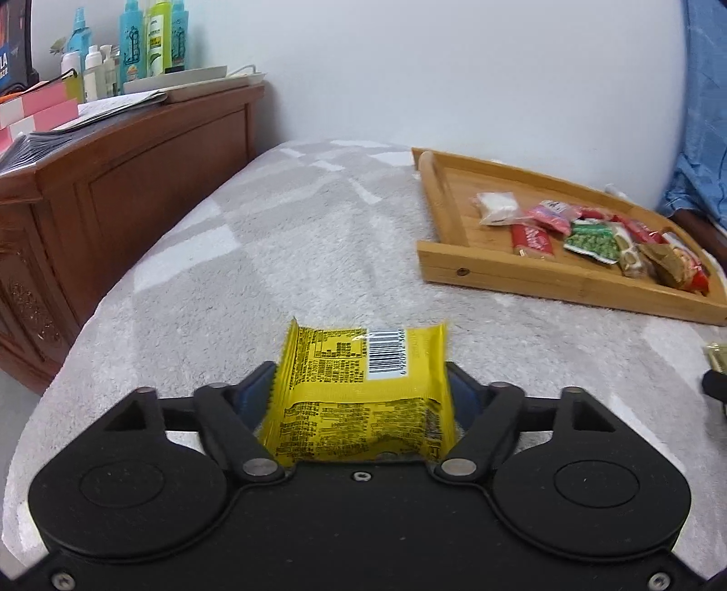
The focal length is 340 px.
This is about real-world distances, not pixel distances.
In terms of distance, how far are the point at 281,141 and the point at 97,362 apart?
1.961 feet

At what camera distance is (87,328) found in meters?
0.18

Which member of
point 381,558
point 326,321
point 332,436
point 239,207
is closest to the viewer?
point 381,558

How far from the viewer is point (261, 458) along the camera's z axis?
63 millimetres

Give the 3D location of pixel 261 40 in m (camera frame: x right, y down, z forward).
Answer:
(-0.198, -0.485, 0.516)

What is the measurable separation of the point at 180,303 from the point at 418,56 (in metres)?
0.59

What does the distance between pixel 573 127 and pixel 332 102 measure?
504 mm

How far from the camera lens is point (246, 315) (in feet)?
0.65

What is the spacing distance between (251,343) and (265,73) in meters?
0.57

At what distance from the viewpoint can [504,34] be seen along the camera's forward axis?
466 millimetres

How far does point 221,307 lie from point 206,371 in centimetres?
5.1

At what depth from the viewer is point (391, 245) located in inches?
9.87

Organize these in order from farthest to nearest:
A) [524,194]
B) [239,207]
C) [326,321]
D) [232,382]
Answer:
[524,194], [239,207], [326,321], [232,382]

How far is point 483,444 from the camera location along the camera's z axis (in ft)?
0.22

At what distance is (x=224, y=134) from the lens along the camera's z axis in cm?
43.9

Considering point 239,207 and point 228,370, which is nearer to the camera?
point 228,370

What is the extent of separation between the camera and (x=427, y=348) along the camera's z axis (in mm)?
144

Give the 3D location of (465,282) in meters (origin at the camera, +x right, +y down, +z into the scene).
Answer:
(0.066, -0.003, 0.210)

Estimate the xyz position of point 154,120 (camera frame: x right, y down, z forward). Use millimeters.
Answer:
(-214, -172, 271)

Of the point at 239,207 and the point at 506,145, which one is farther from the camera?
the point at 506,145

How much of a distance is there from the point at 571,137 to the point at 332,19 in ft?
1.76

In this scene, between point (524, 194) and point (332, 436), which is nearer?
point (332, 436)

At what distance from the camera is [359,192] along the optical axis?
32.9 centimetres
